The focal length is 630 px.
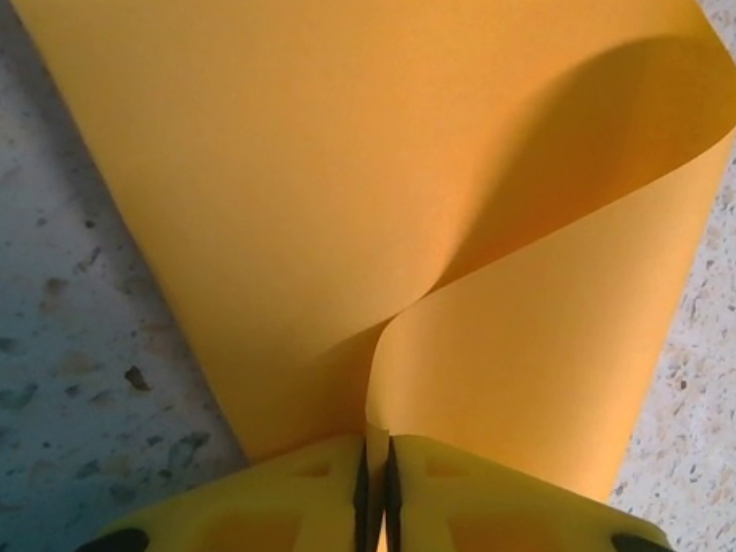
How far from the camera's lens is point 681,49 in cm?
10.9

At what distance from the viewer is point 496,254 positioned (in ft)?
0.324

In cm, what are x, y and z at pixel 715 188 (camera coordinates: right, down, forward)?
(6.8, -1.7, 12.2)

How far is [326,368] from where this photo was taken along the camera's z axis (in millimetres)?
87

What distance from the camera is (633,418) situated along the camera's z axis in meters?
0.123

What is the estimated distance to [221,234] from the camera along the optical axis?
0.076 meters

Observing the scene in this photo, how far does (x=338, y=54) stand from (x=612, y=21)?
0.051 metres

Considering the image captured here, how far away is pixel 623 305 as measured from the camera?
11.1cm

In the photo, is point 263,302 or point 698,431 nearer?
point 263,302

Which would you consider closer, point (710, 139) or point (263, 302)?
point (263, 302)

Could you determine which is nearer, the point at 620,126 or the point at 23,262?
the point at 23,262

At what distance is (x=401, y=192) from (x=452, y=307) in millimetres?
20

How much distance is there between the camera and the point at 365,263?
87mm

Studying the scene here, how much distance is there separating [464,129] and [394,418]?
0.143 feet

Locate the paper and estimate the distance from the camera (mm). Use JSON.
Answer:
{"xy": [338, 139], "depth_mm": 81}

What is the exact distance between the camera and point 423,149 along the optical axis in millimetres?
88

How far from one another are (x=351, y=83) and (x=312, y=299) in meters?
0.029

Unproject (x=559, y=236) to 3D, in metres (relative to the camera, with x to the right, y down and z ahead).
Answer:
(0.031, -0.007, 0.103)
